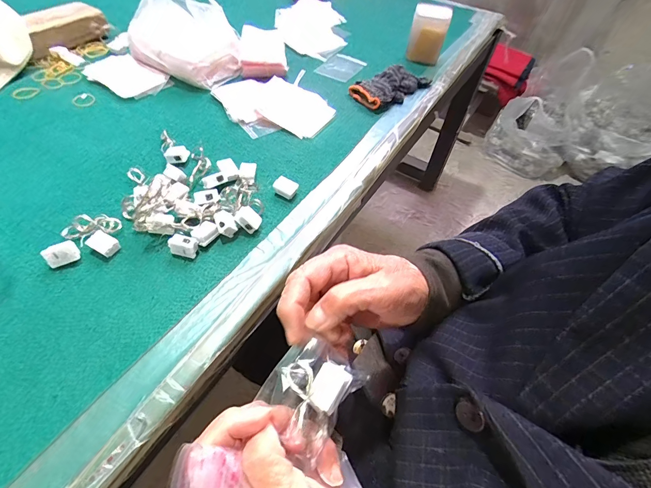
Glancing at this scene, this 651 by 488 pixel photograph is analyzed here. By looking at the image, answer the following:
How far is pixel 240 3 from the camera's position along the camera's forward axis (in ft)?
2.842

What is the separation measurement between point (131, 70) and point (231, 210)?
387 millimetres

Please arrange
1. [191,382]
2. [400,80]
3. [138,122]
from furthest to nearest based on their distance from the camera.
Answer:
[400,80]
[138,122]
[191,382]

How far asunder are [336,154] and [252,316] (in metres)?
0.262

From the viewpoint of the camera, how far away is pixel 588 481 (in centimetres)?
13.4

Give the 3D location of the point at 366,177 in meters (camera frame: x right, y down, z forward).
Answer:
(0.055, -0.090, 0.462)

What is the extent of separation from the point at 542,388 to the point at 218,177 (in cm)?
37.5

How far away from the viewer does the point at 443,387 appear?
0.680 feet

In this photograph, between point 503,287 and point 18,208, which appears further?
point 18,208

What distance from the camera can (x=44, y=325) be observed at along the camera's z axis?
1.024 feet

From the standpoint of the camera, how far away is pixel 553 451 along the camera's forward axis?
0.148 metres

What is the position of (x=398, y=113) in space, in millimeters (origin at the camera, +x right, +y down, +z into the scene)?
(119, -214, 561)

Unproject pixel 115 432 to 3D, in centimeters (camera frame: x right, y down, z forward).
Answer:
(-16.1, 14.5, 26.3)

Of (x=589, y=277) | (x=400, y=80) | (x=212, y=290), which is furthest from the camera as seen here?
(x=400, y=80)

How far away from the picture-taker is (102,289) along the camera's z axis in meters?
0.336

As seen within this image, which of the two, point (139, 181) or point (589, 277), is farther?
point (139, 181)

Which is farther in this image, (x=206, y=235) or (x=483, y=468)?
(x=206, y=235)

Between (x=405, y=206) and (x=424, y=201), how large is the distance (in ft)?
0.287

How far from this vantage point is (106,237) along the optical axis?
1.179ft

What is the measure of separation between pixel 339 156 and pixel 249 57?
277 mm

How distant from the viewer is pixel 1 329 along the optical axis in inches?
12.09

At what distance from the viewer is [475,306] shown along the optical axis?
0.254 m

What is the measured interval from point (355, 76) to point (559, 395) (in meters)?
0.594
